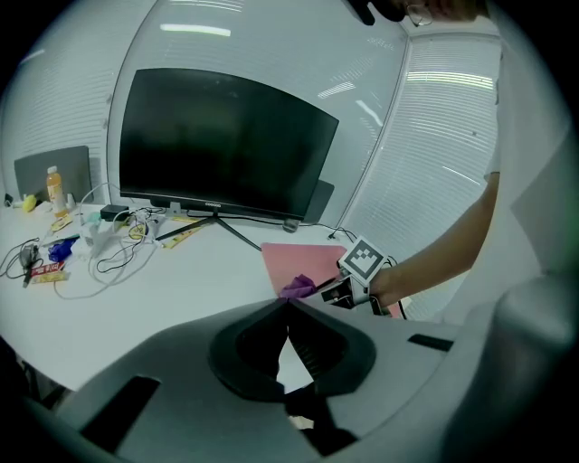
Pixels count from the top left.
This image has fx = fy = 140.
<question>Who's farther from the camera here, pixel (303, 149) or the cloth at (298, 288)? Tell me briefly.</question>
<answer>That would be pixel (303, 149).</answer>
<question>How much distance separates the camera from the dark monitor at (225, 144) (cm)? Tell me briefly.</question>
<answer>Close to 30.0 cm.</answer>
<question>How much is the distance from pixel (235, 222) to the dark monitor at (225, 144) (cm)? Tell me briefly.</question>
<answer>About 31.1 cm.</answer>
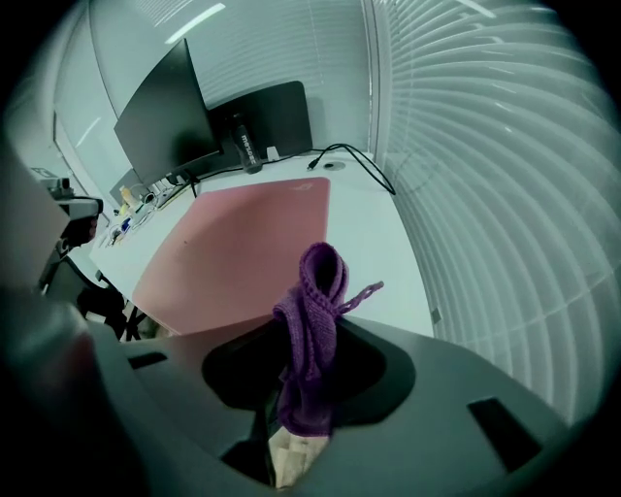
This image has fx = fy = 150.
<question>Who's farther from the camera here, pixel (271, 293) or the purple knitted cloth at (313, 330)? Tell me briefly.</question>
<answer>That would be pixel (271, 293).</answer>
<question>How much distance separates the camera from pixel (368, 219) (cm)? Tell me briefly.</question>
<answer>Close to 25.3 cm.</answer>
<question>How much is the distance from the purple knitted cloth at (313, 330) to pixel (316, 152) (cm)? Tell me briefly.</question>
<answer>About 56.4 cm.</answer>
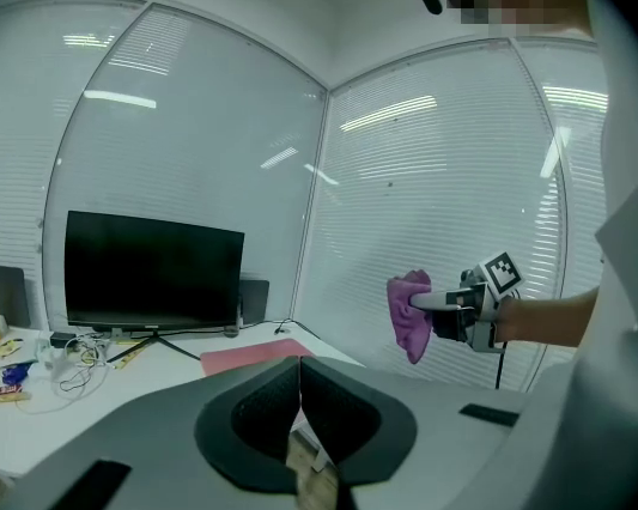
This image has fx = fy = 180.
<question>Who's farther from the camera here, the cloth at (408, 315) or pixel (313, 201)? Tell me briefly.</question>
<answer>That would be pixel (313, 201).</answer>
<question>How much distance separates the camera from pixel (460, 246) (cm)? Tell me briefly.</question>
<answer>Close to 57.3 cm.</answer>
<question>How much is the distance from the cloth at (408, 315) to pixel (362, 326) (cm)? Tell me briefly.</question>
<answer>About 58.2 cm.</answer>
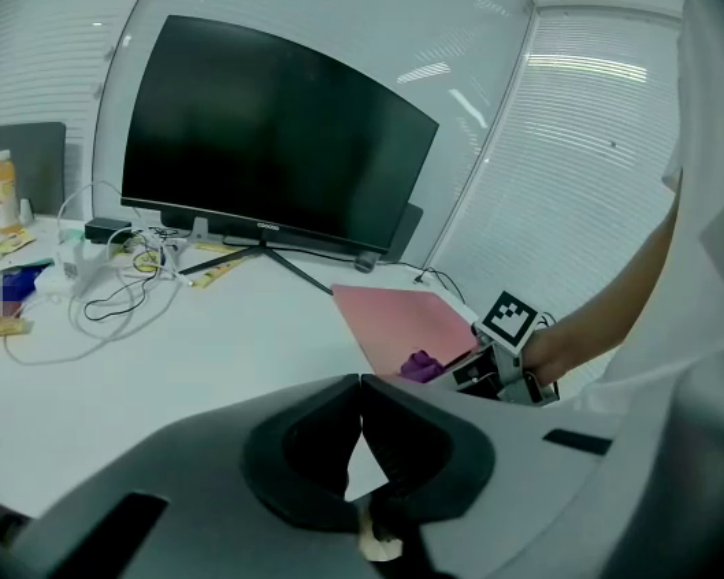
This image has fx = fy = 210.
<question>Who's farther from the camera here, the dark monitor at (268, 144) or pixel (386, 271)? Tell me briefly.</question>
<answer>That would be pixel (386, 271).</answer>
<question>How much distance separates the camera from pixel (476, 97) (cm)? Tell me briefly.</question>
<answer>Close to 56.5 cm.</answer>
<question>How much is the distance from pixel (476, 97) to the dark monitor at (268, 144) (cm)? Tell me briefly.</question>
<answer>About 84.7 cm.</answer>
